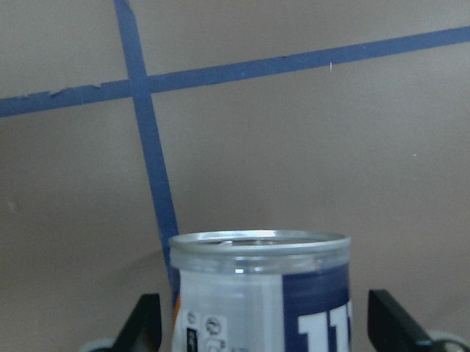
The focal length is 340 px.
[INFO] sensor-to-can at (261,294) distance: 13.8 centimetres
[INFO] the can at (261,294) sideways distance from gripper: left by 0.2 centimetres
